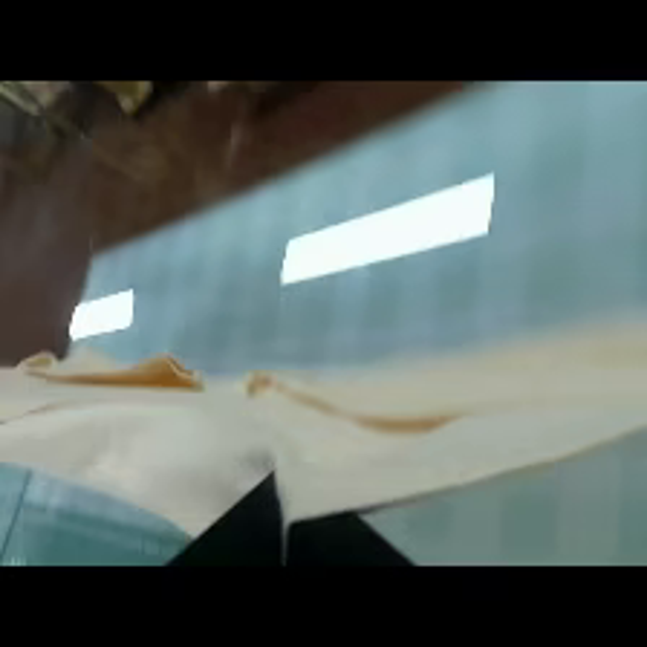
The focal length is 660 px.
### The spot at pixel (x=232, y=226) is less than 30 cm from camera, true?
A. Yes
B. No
B.

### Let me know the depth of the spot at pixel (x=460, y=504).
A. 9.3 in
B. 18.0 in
B.

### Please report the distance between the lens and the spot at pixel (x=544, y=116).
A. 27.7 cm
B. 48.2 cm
B.

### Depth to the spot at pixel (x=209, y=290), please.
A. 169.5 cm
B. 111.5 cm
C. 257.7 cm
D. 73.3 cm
D.

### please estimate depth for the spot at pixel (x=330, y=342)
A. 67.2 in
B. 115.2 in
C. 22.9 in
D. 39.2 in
C.

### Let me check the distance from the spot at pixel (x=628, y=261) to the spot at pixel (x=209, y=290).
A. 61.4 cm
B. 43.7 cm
B.

